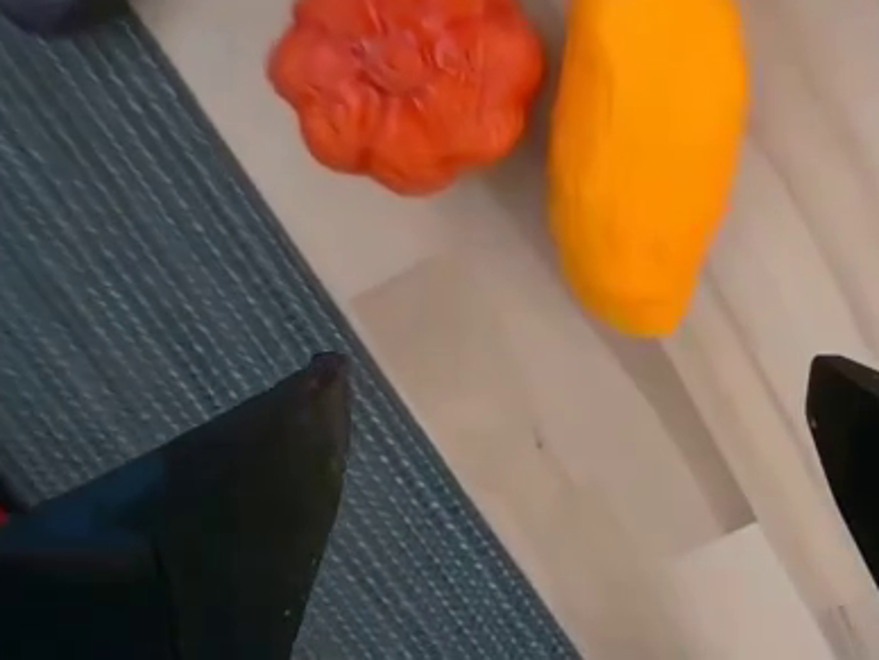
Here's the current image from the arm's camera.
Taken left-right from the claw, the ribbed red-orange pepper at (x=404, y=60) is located 0.04 meters left.
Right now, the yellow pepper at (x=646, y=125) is 0.11 meters from the gripper tips.
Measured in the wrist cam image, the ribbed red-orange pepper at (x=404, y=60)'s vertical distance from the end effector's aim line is 0.04 meters up.
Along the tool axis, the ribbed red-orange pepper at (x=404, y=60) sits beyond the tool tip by 0.11 meters.
